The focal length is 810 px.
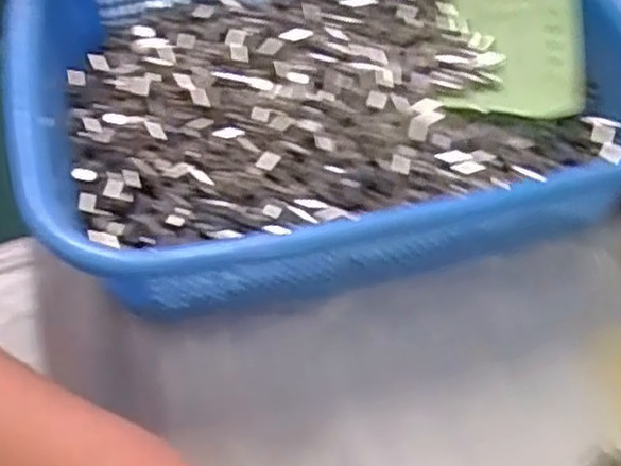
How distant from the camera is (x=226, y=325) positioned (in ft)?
1.162

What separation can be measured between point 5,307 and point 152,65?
0.131m

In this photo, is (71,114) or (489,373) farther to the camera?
(71,114)

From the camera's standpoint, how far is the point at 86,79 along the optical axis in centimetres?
40.1

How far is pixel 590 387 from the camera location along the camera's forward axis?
338mm

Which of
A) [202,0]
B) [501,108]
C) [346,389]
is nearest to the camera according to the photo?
[346,389]

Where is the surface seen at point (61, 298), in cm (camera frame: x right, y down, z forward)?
(-11.0, 2.9, 36.6)

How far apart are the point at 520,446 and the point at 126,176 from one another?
0.660ft

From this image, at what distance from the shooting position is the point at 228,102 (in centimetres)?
37.5

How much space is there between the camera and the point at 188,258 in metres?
0.294

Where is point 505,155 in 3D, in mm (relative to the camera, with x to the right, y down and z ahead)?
(90, -36, 367)

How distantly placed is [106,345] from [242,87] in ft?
0.434

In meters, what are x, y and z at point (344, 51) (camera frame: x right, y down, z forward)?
(0.017, -0.089, 0.396)

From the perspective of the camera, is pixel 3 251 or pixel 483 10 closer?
pixel 3 251

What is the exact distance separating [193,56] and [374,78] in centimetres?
9.1

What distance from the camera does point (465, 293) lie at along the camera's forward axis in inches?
14.33

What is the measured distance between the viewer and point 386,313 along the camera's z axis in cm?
35.7

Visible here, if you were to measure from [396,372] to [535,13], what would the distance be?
196 millimetres

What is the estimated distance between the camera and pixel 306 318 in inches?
14.03

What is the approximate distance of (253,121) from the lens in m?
0.371

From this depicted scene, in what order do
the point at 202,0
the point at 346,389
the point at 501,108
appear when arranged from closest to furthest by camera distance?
the point at 346,389 < the point at 501,108 < the point at 202,0

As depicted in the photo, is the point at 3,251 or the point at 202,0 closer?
the point at 3,251

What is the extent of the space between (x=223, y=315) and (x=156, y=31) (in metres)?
0.158
